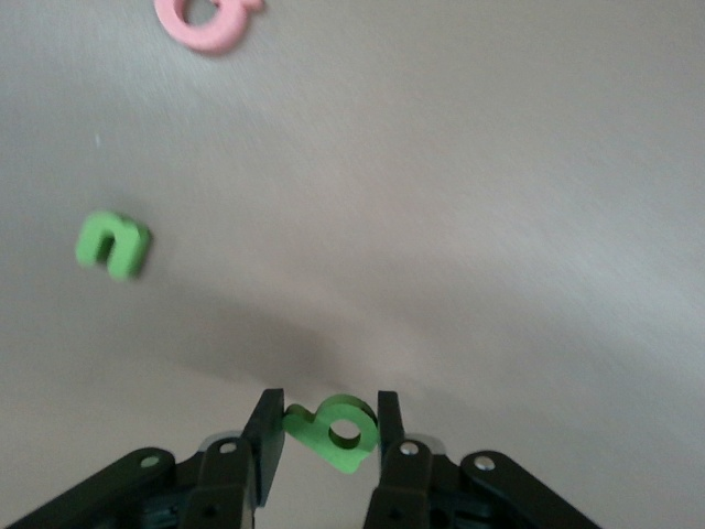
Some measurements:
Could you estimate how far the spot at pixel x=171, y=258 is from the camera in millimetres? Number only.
187
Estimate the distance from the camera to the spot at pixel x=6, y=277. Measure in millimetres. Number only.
189
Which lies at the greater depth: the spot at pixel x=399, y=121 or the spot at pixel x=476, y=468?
spot at pixel x=399, y=121
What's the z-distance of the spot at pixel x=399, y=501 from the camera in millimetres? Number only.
88
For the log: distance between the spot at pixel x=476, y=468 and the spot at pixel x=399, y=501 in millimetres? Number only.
28
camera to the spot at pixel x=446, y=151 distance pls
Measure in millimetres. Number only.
177
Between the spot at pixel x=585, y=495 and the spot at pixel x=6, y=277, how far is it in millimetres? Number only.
288
